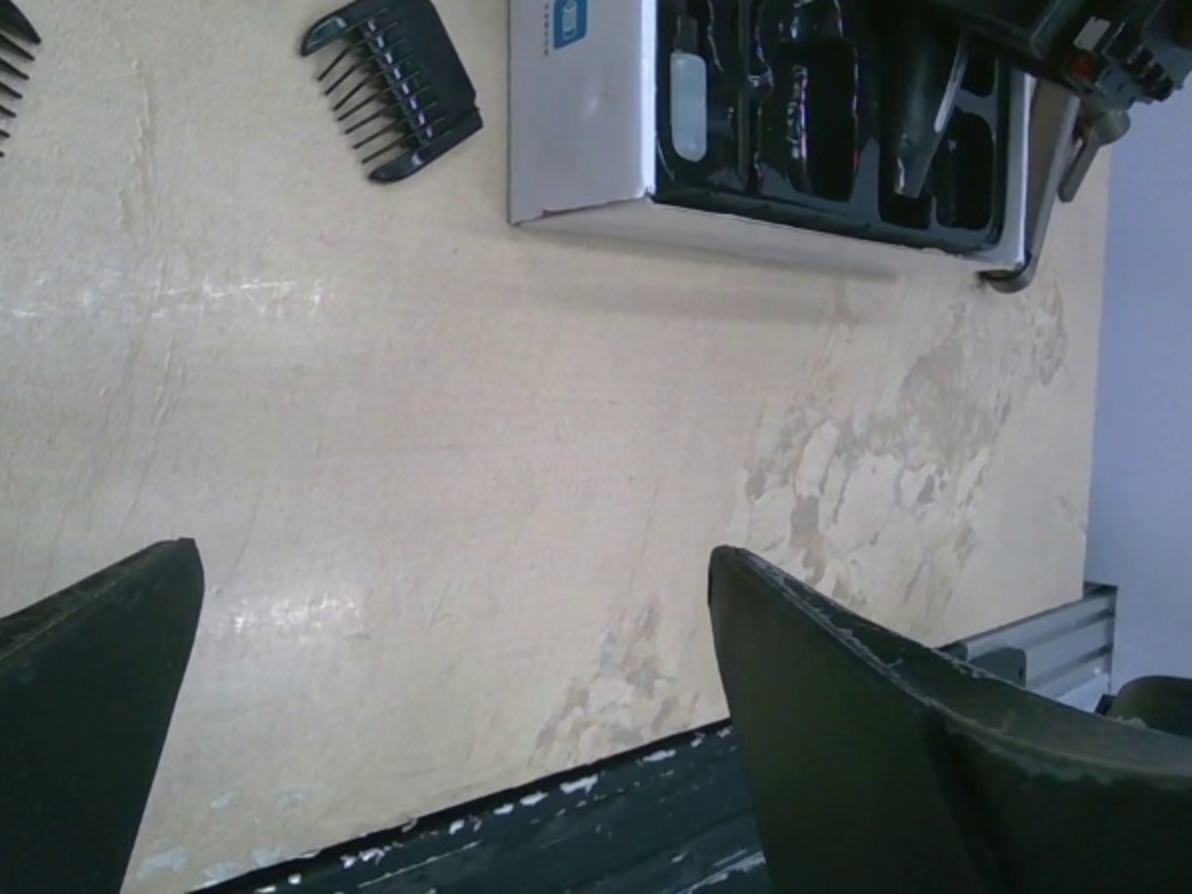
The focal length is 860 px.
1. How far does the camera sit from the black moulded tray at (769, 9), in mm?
It's 289 mm away.
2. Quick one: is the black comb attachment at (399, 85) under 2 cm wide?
No.
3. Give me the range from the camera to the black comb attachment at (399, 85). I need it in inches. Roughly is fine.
Roughly 10 in from the viewpoint.
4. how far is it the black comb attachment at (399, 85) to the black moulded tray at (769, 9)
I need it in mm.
I get 133 mm.
